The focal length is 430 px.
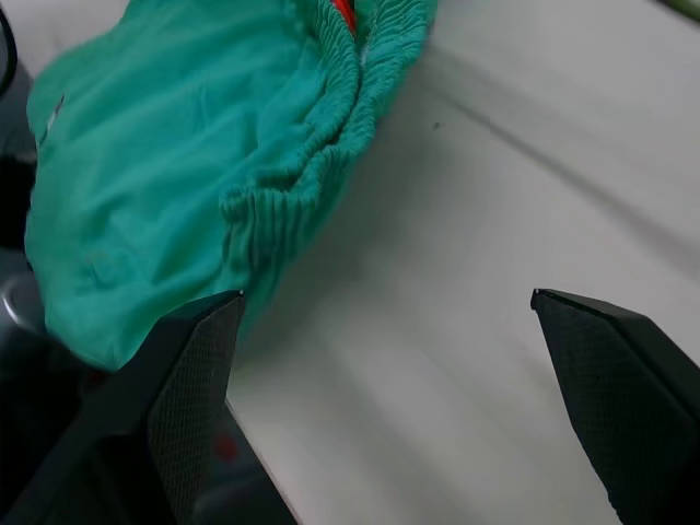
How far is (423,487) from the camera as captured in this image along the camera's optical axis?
149mm

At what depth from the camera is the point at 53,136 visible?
215 mm

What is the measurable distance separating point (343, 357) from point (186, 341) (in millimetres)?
109

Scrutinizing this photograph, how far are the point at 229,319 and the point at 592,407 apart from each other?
0.241 ft

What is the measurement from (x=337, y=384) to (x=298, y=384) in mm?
16

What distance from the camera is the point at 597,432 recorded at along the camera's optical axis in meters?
0.077

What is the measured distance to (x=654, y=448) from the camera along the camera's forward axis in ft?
0.208

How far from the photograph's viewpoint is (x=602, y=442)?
7.6cm

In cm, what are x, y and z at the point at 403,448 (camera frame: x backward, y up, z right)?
(-15.7, -6.8, 2.1)

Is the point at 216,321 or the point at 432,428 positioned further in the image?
the point at 432,428

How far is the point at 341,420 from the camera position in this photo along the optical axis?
166mm

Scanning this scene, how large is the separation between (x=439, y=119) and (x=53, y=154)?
0.189 metres

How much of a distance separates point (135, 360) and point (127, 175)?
141mm

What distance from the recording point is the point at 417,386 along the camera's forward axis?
0.536ft

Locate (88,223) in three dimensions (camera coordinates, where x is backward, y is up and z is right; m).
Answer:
(-0.176, 0.016, -0.105)

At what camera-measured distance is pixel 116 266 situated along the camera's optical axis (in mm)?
164

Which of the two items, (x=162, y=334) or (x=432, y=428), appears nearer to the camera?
(x=162, y=334)

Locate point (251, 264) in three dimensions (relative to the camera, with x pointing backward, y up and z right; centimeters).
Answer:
(-13.2, -0.1, -2.8)

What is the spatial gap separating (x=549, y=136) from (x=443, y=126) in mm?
49

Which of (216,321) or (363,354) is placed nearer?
(216,321)

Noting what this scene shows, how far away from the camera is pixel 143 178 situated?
0.587 feet
